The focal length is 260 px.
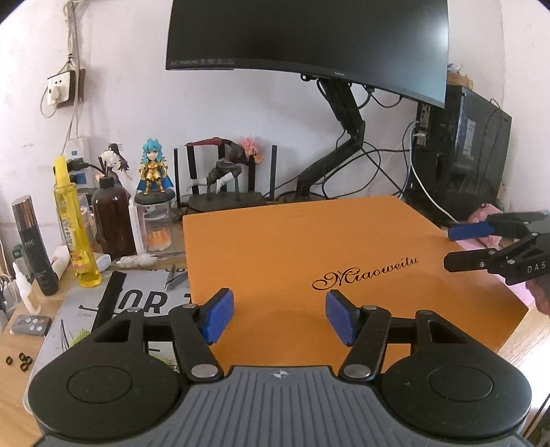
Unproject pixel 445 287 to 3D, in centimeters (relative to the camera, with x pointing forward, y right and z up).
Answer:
(18.3, 13.6, -4.4)

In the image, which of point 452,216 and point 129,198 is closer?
point 129,198

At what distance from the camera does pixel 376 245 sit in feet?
0.755

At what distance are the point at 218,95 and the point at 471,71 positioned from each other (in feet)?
3.315

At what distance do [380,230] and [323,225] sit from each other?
6.1cm

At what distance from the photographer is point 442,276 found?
0.194 metres

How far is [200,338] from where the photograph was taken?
2.97 inches

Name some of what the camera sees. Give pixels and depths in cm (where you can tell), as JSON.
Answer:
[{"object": "grey printed mat", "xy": [138, 303]}, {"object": "box", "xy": [309, 254], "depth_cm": 21.0}]

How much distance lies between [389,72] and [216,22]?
0.347m

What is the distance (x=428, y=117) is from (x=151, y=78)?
836mm

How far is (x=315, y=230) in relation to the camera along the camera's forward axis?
0.244 m

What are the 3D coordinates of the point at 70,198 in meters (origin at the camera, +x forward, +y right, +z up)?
(0.273, -0.306, 0.053)

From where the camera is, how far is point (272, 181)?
69.9cm

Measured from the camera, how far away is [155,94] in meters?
0.538

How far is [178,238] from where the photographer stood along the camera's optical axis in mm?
511

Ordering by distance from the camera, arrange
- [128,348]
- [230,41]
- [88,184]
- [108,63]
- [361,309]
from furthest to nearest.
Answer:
[88,184] > [108,63] > [230,41] > [361,309] > [128,348]

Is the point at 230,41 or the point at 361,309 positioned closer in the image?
the point at 361,309

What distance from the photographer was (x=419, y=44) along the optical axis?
1.288 ft
